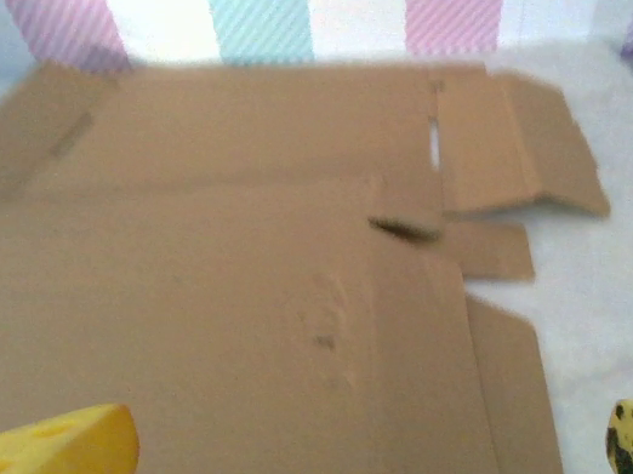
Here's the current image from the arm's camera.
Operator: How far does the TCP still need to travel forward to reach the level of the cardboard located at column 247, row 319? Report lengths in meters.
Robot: 0.115
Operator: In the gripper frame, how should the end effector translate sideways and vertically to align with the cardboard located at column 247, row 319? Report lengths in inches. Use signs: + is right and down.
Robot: [-2.2, 2.1]
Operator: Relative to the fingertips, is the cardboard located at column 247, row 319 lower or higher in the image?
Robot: higher
